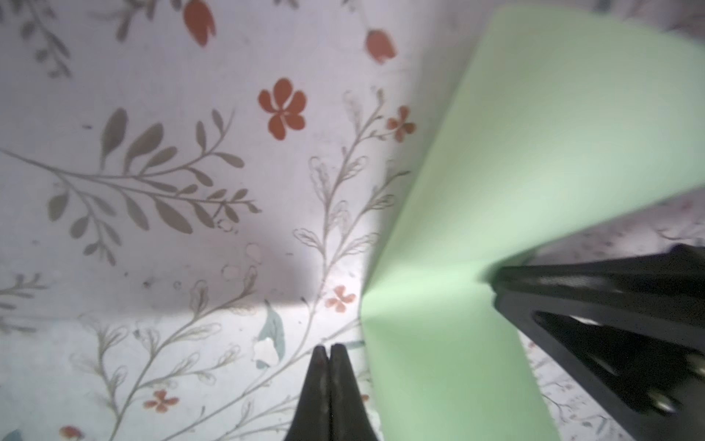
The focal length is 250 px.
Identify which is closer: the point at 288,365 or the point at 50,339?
the point at 50,339

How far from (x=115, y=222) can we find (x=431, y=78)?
0.121m

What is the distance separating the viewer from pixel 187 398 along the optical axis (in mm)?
110

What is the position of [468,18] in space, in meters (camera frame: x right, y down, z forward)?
(0.050, -0.069, 0.091)

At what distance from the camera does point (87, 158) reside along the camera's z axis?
0.073 m

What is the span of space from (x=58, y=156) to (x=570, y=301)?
0.637ft

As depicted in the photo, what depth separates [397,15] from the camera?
8.4cm

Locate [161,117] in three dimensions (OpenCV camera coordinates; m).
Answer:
(-0.052, -0.029, 0.075)

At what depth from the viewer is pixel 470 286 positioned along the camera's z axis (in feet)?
0.453

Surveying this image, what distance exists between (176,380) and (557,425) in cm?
34.0

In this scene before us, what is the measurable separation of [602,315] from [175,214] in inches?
6.75

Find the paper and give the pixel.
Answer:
[515,172]

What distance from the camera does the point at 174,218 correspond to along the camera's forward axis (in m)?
0.085

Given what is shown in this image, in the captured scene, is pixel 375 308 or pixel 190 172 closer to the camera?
pixel 190 172

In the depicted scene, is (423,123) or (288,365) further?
(288,365)

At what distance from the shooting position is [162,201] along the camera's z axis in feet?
0.269

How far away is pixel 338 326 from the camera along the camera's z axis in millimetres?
121

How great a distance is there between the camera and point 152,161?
0.078 meters
